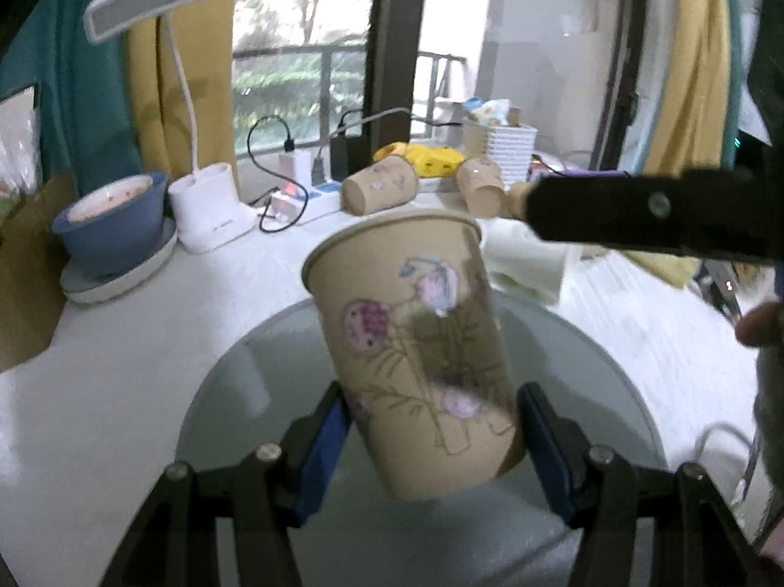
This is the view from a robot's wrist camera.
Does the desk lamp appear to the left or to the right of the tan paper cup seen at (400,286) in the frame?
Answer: left
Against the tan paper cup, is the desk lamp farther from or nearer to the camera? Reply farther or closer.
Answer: farther
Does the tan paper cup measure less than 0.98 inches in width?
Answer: Nope
